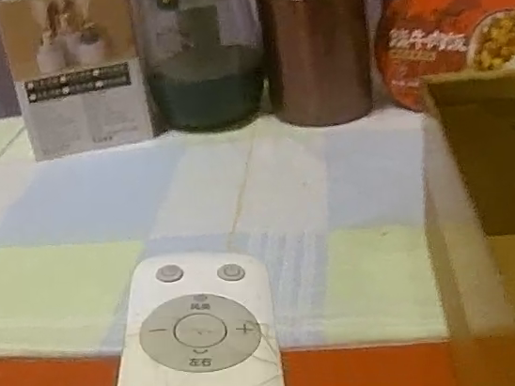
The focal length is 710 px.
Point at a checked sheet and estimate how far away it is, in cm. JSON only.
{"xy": [108, 203], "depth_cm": 63.9}
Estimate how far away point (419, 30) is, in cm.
66.5
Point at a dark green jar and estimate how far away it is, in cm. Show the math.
Pixel: (202, 53)
Edges: (145, 55), (257, 39)
Size in the image = √((257 − 145)² + (55 − 39)²) = 113 px
Physical size ≈ 11.8 cm
Depth = focal length × physical size / size in the image = 710 × 11.8 / 113 = 74.1 cm
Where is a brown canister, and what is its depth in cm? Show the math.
Pixel: (310, 24)
Edges: (263, 34), (367, 20)
Size in the image = √((367 − 263)² + (34 − 20)²) = 105 px
Physical size ≈ 10.6 cm
Depth = focal length × physical size / size in the image = 710 × 10.6 / 105 = 71.7 cm
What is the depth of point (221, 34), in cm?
69.2
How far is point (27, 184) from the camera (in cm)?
70.4
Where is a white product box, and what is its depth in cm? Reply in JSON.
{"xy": [75, 53], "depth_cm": 68.4}
